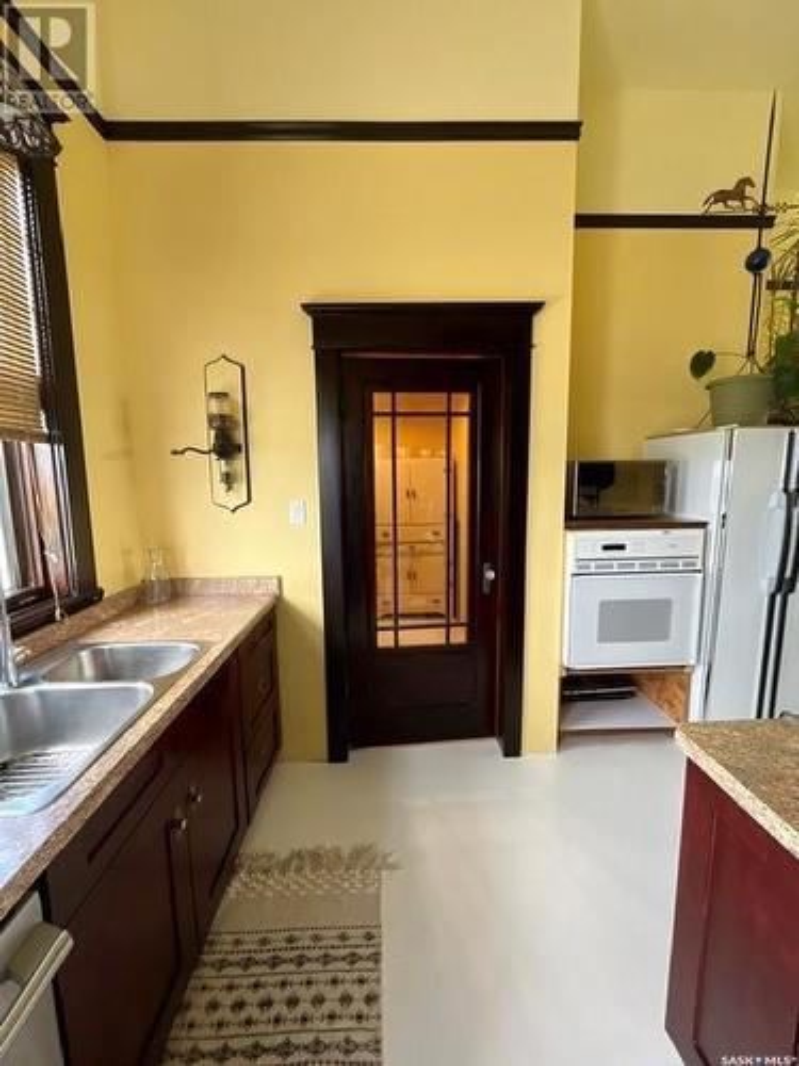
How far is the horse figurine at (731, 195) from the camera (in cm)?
281.2
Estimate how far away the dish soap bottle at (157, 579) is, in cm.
238.9
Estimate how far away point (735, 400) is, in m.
2.539
